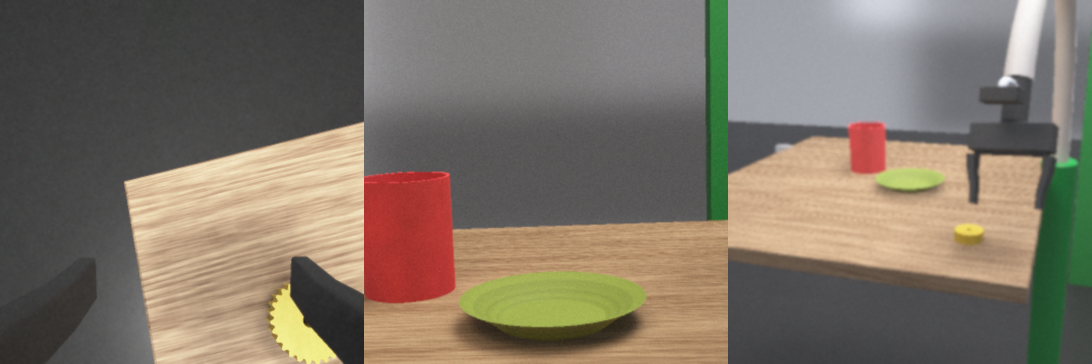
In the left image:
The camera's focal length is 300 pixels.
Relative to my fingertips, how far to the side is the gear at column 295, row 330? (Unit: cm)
right 6.6 cm
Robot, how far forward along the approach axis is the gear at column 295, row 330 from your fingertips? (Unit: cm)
about 4.0 cm
